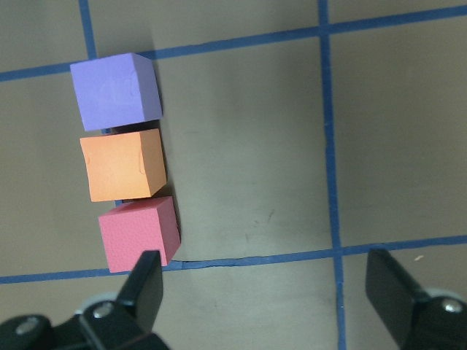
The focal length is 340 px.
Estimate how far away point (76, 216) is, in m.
0.395
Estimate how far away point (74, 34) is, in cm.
35.6
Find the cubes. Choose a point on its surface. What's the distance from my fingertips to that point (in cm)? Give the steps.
Where the fingertips would meet: pixel (264, 256), depth ≈ 15.9 cm
Cubes: pixel (122, 164), depth ≈ 32.0 cm
Forward = object depth - fingertip depth = 32.0 - 15.9 = 16.1 cm
Right of the fingertips ≈ -12.1 cm
Down from the fingertips ≈ -4.7 cm
Total distance = sqrt(forward^2 + right^2 + down^2) = sqrt(16.1^2 + (-12.1)^2 + (-4.7)^2) = 20.7 cm
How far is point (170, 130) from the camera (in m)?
0.370
